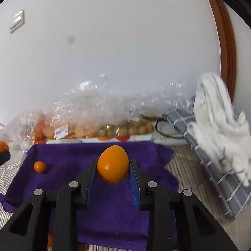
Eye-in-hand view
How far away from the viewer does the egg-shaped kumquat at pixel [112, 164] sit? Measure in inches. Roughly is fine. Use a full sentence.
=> The distance from the camera to the egg-shaped kumquat at pixel [112, 164] is 4 in.
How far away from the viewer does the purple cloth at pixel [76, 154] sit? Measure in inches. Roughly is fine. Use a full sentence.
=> The distance from the camera to the purple cloth at pixel [76, 154] is 11 in.
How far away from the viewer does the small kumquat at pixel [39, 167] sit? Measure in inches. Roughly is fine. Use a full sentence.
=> The distance from the camera to the small kumquat at pixel [39, 167] is 10 in.
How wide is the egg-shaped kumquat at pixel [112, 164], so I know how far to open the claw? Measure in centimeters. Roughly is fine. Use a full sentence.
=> Edge to edge, the egg-shaped kumquat at pixel [112, 164] spans 3 cm.
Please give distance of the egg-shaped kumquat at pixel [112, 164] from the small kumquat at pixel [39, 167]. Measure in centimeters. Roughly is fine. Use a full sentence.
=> Taking depth into account, the egg-shaped kumquat at pixel [112, 164] and the small kumquat at pixel [39, 167] are 24 cm apart.
